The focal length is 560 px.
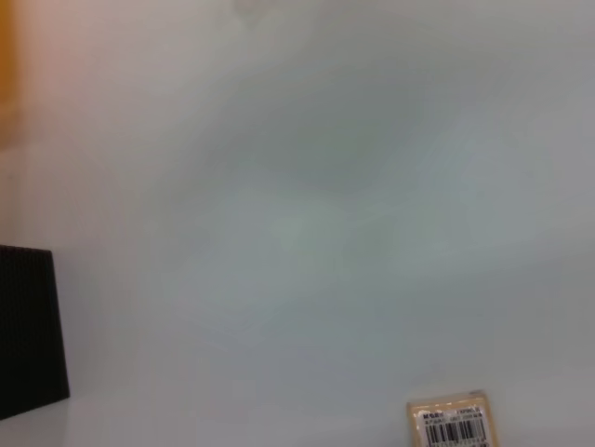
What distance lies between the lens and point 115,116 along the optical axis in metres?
0.280

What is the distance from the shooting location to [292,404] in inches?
9.86

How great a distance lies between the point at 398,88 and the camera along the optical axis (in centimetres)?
25.8

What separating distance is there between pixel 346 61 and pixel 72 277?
0.165 m

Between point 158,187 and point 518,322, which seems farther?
point 158,187

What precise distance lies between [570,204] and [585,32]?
76 millimetres

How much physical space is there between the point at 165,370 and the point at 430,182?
14.7 centimetres

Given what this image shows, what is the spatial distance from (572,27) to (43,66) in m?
0.251

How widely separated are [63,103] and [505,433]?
0.254 meters

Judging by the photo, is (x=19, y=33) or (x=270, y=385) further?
(x=19, y=33)

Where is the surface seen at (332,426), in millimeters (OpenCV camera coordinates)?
(18, 87, 247)

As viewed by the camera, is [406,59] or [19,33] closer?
[406,59]

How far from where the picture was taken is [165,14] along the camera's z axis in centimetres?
28.1

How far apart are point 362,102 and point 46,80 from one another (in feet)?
0.522

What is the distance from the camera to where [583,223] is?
23.8cm

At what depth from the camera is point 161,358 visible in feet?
0.862

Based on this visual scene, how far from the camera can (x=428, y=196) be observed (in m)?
0.250

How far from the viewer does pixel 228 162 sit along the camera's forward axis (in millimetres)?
268

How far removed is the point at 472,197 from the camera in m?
0.247

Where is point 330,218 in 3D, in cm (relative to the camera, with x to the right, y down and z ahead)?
(1.8, -0.3, 25.7)

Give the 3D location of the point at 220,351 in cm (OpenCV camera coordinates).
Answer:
(-3.2, 5.7, 25.9)
